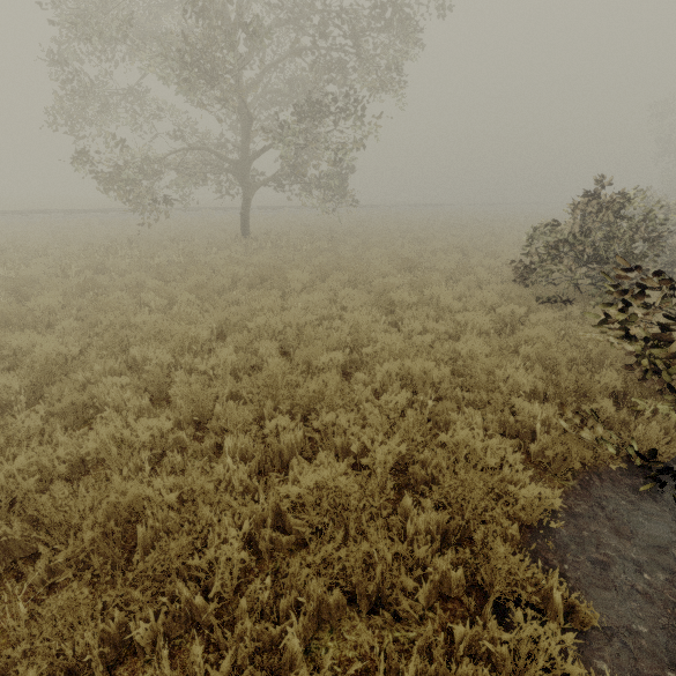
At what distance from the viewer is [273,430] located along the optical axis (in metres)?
4.40

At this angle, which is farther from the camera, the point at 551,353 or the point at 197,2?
the point at 197,2

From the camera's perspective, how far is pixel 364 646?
261 centimetres

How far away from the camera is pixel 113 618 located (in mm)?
2594

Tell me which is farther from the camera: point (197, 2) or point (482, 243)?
point (482, 243)

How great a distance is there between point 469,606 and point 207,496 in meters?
2.30

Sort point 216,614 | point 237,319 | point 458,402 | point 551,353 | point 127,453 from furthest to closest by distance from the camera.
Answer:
point 237,319
point 551,353
point 458,402
point 127,453
point 216,614

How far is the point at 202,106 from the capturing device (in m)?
12.3

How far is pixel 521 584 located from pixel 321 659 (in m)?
1.61

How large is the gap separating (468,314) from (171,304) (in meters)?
6.85

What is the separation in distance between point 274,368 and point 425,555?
9.12 feet

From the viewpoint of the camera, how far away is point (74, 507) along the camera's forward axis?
10.2ft

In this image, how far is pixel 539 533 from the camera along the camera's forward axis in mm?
3497

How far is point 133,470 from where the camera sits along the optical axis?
3.87 meters

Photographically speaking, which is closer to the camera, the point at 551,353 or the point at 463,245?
the point at 551,353

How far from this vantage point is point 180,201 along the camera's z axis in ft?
68.0

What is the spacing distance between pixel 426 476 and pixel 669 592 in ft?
6.74

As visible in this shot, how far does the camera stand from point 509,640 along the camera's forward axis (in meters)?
2.38

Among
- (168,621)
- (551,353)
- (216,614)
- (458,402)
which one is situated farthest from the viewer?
(551,353)

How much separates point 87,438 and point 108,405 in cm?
77

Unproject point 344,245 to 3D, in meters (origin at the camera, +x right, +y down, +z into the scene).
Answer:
(0.33, -4.40, 17.35)

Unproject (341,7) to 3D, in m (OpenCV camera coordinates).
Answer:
(0.12, -11.35, 12.33)
